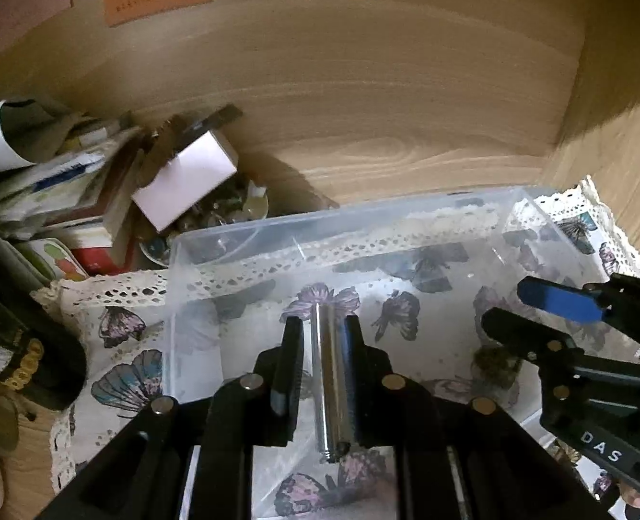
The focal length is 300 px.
**please estimate depth for the surface at (300, 334)
A) 11 centimetres
B) 20 centimetres
C) 61 centimetres
D) 35 centimetres**
A)

**What's the depth of the surface at (100, 209) in this frame?
A) 13 centimetres
B) 6 centimetres
C) 28 centimetres
D) 57 centimetres**
A)

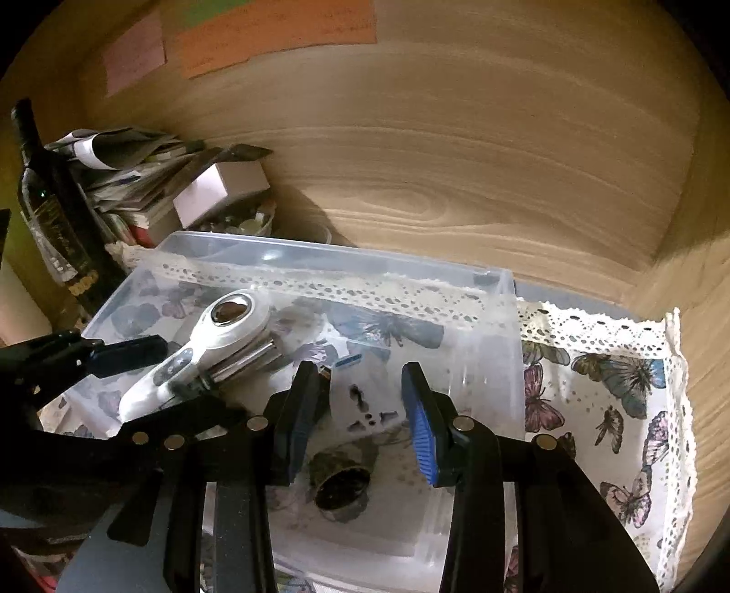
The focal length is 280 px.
**please estimate depth for the surface at (339, 471)
A) 2 centimetres
B) 3 centimetres
C) 7 centimetres
D) 13 centimetres**
D)

**What's the depth of the surface at (332, 265) in this frame?
A) 19 centimetres
B) 9 centimetres**
A)

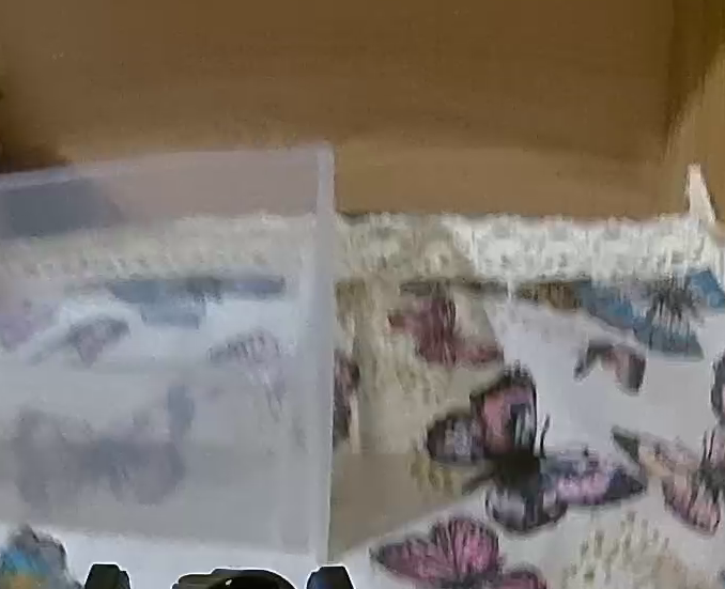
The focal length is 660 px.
**please estimate depth for the surface at (184, 249)
A) 35 centimetres
B) 10 centimetres
C) 19 centimetres
D) 66 centimetres**
A)

**What's the depth of the surface at (700, 359) in this frame?
A) 17 centimetres
B) 28 centimetres**
B)

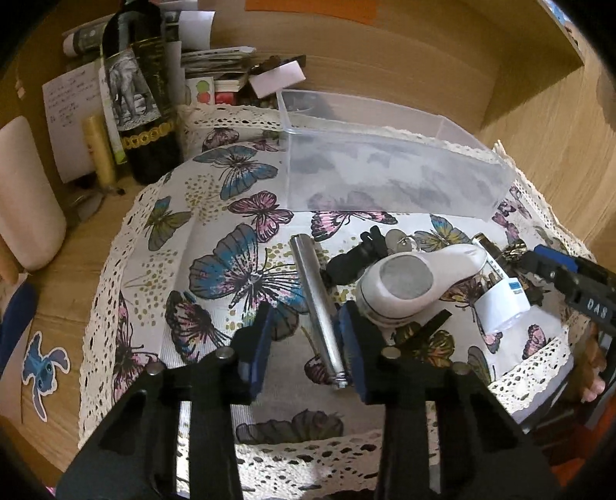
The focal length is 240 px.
**please estimate depth for the surface at (345, 320)
A) 26 centimetres
B) 17 centimetres
C) 10 centimetres**
C)

**What's the depth of the surface at (228, 172) in this frame?
A) 22 centimetres
B) 11 centimetres**
A)

